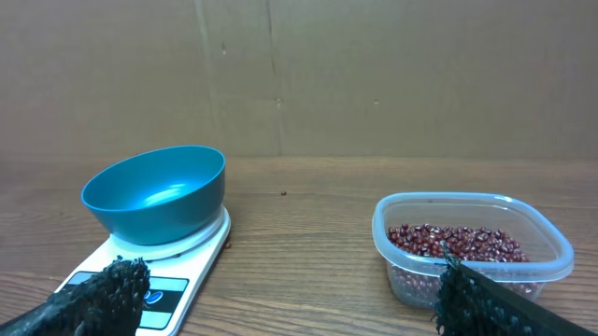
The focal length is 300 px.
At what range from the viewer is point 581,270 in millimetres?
312

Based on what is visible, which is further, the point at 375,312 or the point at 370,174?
the point at 370,174

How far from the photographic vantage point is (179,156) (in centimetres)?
44.5

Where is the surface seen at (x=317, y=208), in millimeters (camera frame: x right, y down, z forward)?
(31, 63, 457)

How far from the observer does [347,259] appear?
355 millimetres

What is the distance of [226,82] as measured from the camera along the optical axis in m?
0.61

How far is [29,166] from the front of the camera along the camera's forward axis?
71.5 centimetres

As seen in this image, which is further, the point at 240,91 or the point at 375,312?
the point at 240,91

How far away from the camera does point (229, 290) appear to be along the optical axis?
327 millimetres

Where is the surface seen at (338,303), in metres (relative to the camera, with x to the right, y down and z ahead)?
(0.042, 0.136, 0.299)

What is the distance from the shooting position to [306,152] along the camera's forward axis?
637mm

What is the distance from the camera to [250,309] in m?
0.30

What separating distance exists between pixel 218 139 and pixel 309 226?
34.1 centimetres

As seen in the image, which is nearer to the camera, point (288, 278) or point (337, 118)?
point (288, 278)

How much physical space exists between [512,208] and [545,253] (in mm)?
54

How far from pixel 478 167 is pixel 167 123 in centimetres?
63.1

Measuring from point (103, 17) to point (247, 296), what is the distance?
2.016 ft
